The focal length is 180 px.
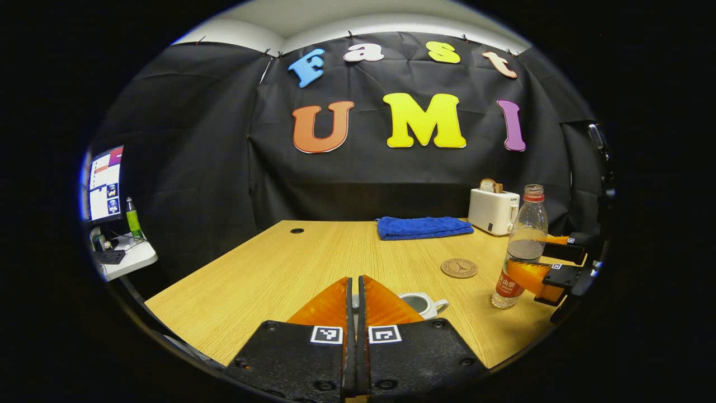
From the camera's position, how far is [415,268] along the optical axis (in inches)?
14.22

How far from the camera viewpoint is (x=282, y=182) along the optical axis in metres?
0.796

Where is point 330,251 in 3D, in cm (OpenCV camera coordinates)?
(-7.2, 14.3, 46.9)

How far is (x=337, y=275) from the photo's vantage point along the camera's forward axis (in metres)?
0.346

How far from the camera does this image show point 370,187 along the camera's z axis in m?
0.722

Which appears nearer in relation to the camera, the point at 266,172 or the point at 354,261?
the point at 354,261

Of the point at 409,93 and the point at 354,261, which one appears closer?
the point at 354,261

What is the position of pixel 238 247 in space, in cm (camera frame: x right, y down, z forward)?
(-36.5, 14.7, 45.3)

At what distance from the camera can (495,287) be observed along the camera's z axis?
0.749 feet

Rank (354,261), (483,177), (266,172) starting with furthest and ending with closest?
(266,172) > (483,177) > (354,261)

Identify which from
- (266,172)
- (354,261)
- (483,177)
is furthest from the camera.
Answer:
(266,172)

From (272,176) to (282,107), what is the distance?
42.7 cm

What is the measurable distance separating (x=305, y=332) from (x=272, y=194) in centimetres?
87.8

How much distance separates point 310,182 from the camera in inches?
29.92

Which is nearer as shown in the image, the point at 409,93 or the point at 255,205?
the point at 409,93

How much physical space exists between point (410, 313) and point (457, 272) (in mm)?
303

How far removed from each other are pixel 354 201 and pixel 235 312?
2.078 ft

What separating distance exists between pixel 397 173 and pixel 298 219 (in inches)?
20.48

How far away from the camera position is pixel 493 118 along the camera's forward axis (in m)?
0.568

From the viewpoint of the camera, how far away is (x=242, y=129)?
0.711 meters

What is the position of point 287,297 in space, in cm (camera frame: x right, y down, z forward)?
(-12.2, 18.5, 26.0)

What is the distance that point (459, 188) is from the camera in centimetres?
65.8

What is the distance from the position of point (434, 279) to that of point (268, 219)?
0.832 meters
